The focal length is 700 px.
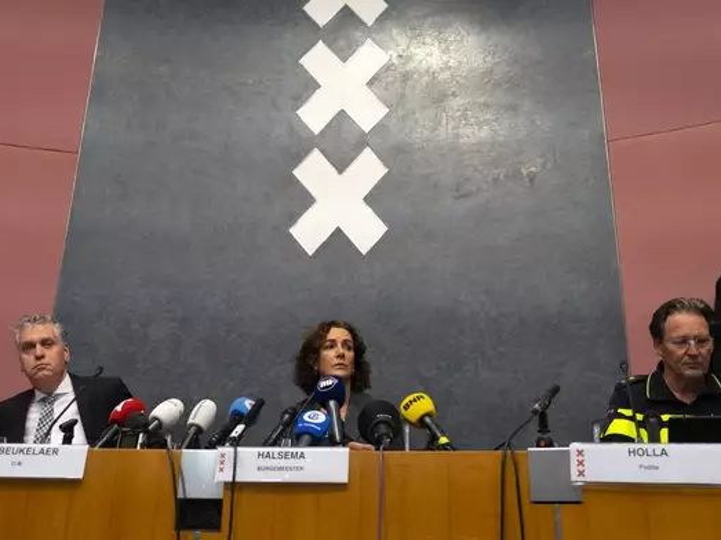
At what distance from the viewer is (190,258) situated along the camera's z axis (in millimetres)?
3381

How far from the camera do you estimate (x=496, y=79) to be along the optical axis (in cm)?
359

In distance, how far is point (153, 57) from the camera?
3790 millimetres

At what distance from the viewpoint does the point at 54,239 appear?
3.38m

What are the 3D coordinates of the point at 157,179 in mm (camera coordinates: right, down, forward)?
(-1020, -455, 3534)

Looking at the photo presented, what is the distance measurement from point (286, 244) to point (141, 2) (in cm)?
169

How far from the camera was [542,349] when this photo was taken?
306 centimetres

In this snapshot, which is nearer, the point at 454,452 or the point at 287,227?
the point at 454,452

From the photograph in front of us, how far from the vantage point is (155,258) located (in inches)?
133

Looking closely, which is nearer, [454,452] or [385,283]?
[454,452]

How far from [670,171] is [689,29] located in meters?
0.80

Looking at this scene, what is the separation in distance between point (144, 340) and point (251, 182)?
0.93m

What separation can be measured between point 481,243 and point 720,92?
1.32m

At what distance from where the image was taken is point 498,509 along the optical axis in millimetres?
1470

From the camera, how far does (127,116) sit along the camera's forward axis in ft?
12.0

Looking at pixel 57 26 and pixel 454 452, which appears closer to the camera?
pixel 454 452

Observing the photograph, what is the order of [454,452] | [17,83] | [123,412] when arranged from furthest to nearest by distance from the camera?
1. [17,83]
2. [123,412]
3. [454,452]

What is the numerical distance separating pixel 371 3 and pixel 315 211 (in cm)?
131

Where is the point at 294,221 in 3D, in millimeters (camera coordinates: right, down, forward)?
(-324, -240, 3429)

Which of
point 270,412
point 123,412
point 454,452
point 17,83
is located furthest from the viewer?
point 17,83

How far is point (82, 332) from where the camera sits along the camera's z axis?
3238mm

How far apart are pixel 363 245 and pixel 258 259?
0.51 meters

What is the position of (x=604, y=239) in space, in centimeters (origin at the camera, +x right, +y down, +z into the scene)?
(111, -14, 316)
